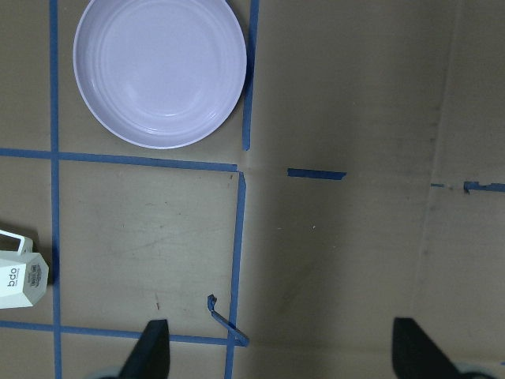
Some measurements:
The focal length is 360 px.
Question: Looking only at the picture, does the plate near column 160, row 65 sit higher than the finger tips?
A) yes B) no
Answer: A) yes

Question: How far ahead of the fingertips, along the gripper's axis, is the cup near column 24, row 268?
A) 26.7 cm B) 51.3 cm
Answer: A) 26.7 cm

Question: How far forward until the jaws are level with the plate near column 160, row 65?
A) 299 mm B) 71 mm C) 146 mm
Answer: A) 299 mm

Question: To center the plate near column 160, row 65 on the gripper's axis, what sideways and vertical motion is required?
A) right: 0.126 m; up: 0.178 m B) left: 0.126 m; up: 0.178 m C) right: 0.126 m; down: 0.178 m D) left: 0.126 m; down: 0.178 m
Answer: B) left: 0.126 m; up: 0.178 m

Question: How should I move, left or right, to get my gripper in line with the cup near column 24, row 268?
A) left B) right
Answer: A) left

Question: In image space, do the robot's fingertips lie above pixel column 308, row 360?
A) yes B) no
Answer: A) yes

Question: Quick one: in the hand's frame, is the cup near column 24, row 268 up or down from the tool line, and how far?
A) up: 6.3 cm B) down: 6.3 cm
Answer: B) down: 6.3 cm

